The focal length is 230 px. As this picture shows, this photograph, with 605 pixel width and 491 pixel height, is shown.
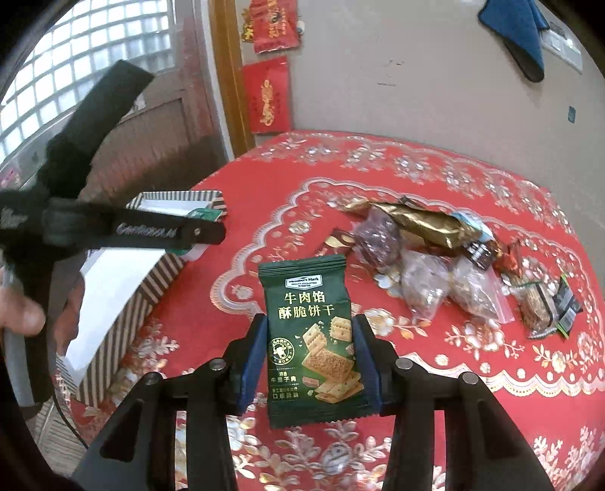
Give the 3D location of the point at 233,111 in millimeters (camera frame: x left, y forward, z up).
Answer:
(247, 626, 490)

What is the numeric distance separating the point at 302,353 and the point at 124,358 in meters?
0.21

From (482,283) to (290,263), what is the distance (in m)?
0.17

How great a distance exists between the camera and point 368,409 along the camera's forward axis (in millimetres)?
93

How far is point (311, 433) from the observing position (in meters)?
0.13

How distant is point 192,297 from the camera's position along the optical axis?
0.23 meters

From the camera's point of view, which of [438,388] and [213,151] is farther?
[213,151]

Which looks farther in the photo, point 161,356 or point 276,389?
point 161,356

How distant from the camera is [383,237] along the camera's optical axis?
21.1cm

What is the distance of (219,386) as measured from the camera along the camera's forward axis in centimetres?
6.6

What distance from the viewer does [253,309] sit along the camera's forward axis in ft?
0.70

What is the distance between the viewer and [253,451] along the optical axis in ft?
0.41

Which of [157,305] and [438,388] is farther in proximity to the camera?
[157,305]

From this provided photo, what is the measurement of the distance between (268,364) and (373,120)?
2.140 feet

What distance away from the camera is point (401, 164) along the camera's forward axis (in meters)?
0.42

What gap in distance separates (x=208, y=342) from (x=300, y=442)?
0.12m

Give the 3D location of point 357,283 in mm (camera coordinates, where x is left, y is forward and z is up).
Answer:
(-49, 228, -23)
